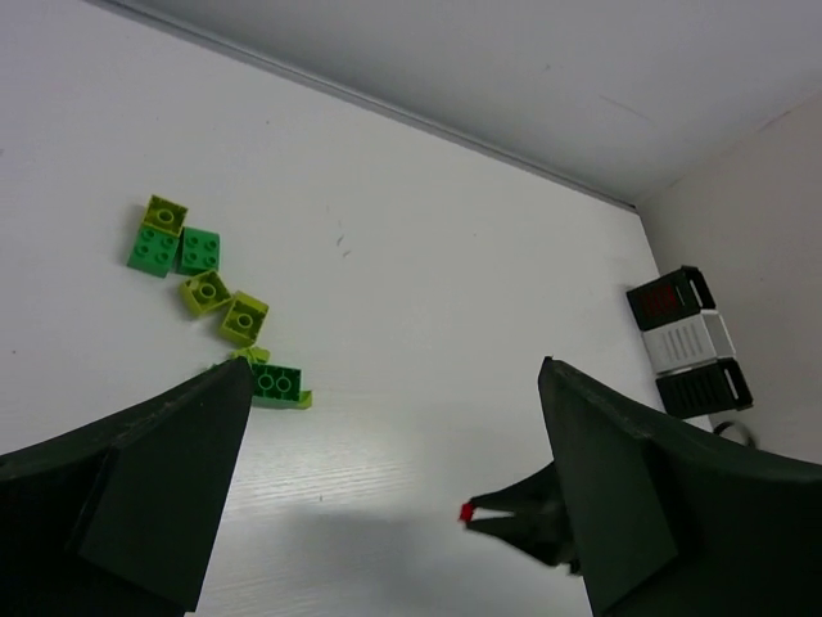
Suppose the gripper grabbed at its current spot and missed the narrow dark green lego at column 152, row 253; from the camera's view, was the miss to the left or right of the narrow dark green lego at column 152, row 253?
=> right
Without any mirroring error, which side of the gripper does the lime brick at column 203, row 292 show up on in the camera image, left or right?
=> left
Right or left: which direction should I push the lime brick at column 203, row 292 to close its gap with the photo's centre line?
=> right
